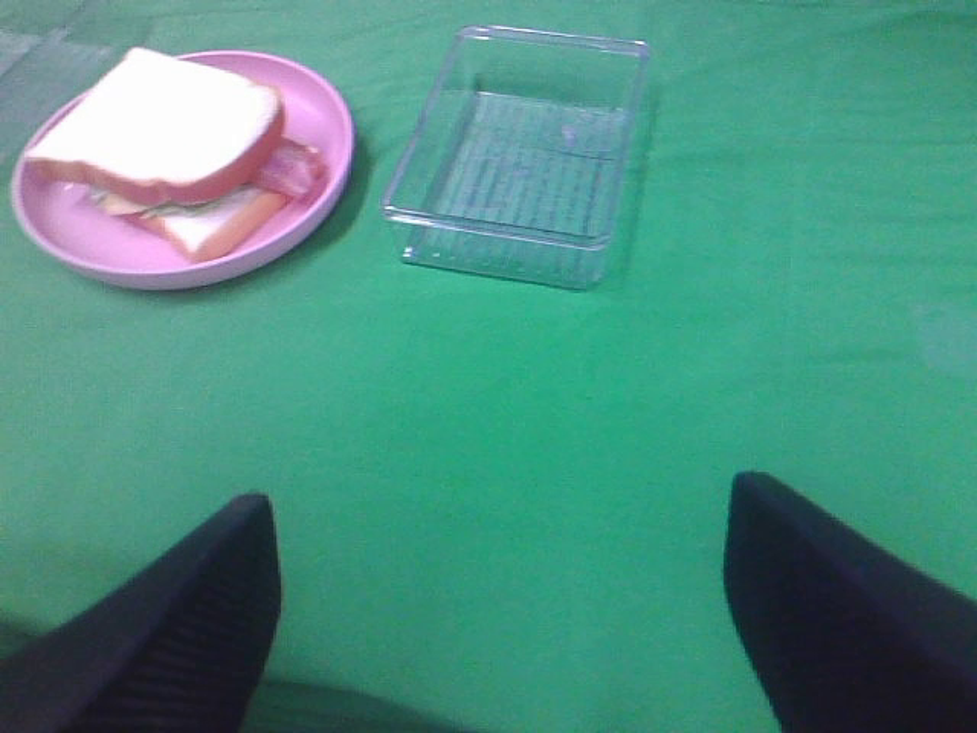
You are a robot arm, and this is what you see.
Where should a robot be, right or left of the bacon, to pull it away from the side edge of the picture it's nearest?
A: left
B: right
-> B
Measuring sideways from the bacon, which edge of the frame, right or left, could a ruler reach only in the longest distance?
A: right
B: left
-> A
